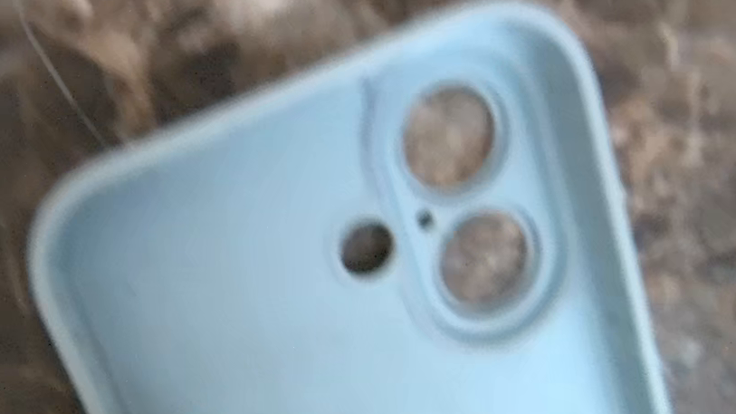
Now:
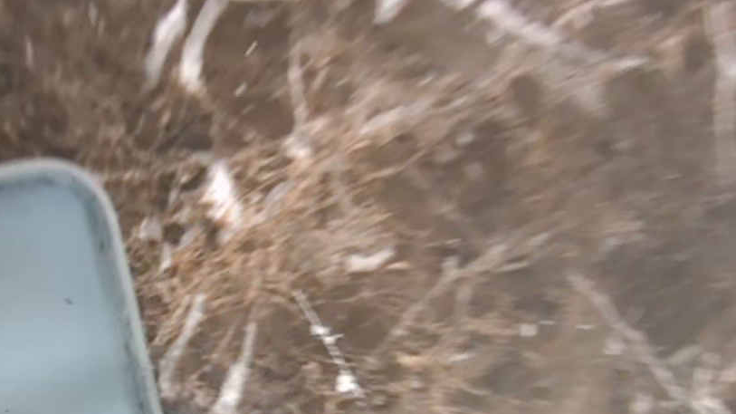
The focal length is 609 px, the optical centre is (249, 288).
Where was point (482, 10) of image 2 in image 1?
out of view
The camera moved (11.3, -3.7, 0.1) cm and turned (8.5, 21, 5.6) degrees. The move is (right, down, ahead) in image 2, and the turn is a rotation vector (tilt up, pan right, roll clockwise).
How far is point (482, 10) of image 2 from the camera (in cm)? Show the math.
In image 1: out of view, so can't triangulate
Estimated depth ≈ 18.6 cm
